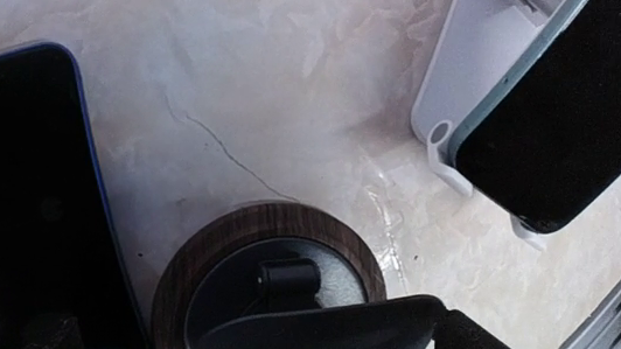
On which side should I place a label so it stays clear of the phone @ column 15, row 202, right or left?
right

If the phone were slid left in the camera's view with the gripper held still, would the two get closer?
no

